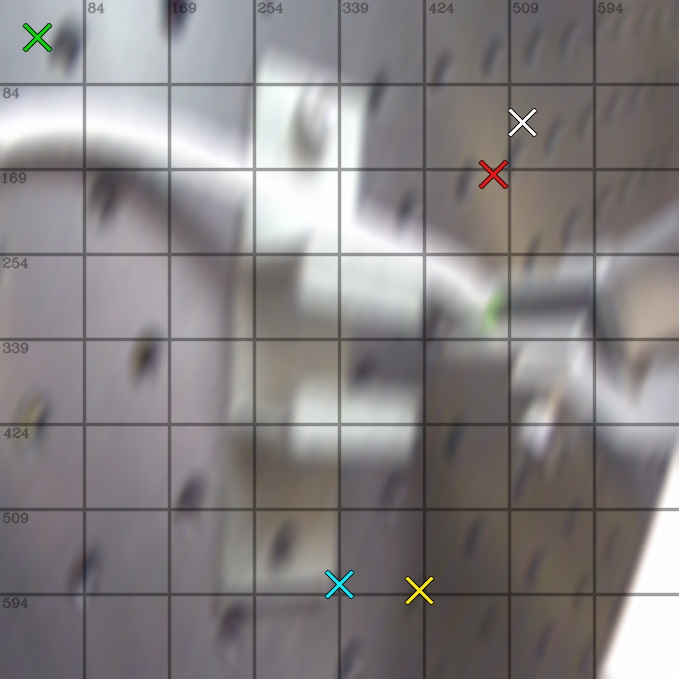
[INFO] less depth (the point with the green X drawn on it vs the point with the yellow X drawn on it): point with the green X drawn on it
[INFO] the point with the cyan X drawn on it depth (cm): 14.2
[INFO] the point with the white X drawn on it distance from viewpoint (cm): 18.3
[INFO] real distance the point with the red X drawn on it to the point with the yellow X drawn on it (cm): 9.4
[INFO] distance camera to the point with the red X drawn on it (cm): 17.5
